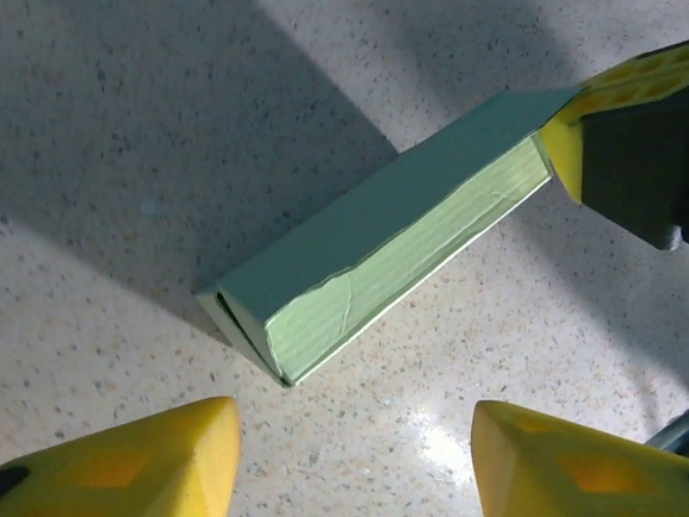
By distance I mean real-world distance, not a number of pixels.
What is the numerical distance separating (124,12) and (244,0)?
0.066m

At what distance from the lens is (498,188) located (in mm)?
192

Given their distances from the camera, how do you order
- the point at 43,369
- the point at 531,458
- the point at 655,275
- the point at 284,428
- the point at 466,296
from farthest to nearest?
the point at 655,275
the point at 466,296
the point at 284,428
the point at 43,369
the point at 531,458

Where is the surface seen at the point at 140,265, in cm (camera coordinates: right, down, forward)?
(-10.4, 0.3, 23.7)

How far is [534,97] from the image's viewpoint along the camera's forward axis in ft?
0.592

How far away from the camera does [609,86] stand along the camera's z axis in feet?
0.540

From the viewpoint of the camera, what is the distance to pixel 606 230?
35.4 cm

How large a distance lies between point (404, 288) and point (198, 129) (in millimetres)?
152

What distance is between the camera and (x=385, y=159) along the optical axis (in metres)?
0.291

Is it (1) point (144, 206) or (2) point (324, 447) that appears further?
(2) point (324, 447)

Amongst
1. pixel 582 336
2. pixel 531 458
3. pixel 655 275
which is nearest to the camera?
pixel 531 458

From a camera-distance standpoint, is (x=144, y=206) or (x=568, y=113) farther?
(x=144, y=206)

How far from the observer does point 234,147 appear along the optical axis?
0.847 feet

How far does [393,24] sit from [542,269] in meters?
0.197

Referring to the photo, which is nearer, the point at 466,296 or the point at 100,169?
the point at 100,169

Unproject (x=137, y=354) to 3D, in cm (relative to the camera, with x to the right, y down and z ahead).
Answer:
(-10.4, 4.8, 23.4)

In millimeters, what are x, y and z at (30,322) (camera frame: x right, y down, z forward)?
(-148, 30, 219)

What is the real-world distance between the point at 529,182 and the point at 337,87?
5.47 inches

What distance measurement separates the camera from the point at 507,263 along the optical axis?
1.044 feet

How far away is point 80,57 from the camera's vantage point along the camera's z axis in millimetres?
234

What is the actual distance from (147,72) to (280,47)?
0.077 metres

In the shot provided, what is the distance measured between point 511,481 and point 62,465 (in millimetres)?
66

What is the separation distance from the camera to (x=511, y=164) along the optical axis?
7.64 inches
